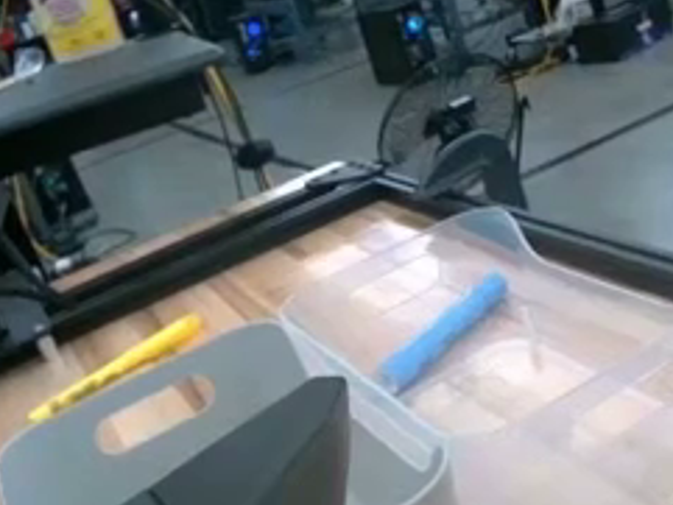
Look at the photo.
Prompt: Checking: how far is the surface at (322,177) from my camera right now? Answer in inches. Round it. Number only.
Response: 37

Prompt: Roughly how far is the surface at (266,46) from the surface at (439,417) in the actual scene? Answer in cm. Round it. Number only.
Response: 440

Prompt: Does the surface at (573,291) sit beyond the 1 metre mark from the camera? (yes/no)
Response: No.

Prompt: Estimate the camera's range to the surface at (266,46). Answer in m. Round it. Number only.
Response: 4.71

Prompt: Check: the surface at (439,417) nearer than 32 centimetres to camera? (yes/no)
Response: No.

